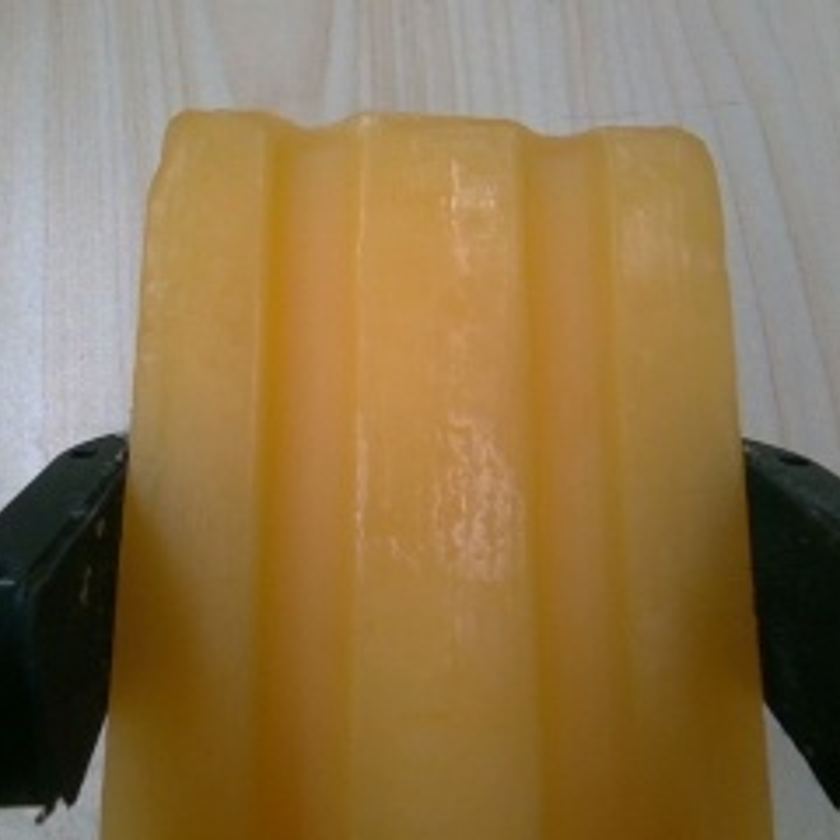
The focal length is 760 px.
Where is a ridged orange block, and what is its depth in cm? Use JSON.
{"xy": [435, 656], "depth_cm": 7.7}
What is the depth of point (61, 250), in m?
0.186
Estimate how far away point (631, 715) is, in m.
0.077
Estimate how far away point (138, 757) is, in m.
0.077
